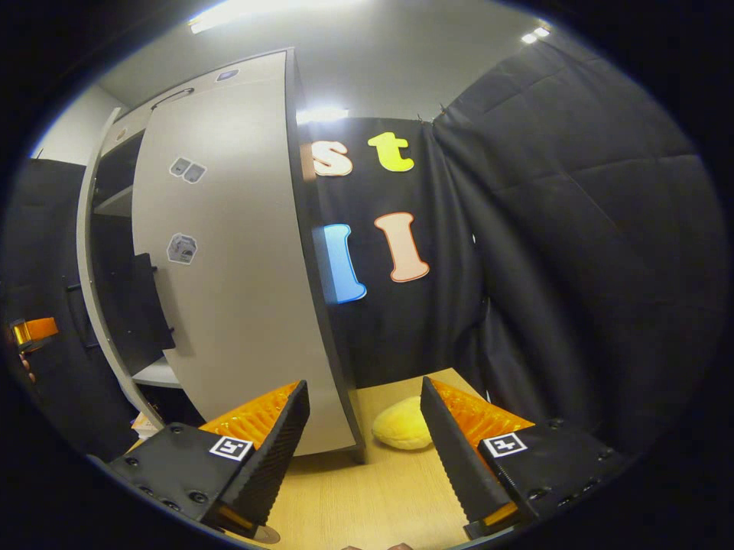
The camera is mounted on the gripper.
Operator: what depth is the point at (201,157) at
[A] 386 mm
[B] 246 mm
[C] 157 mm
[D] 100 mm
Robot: [B]
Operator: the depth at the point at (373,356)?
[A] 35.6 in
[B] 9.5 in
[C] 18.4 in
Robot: [A]
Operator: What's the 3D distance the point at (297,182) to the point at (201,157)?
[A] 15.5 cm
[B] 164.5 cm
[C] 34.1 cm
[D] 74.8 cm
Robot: [A]
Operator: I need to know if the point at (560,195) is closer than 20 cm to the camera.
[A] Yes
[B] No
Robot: [B]
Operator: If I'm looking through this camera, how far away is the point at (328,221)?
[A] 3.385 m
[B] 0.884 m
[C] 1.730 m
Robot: [B]
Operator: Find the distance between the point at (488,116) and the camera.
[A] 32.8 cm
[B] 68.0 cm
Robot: [B]
